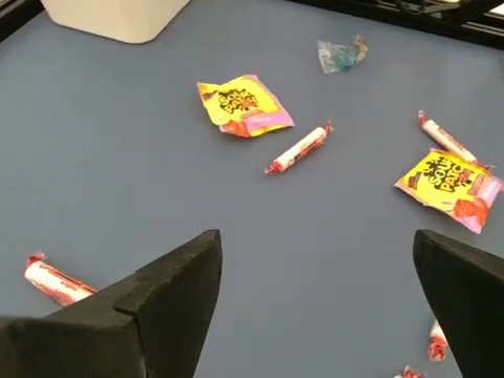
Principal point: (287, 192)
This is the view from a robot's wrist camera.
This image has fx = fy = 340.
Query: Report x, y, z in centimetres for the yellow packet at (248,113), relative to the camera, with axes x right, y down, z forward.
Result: [-3.6, -7.4, 32.0]
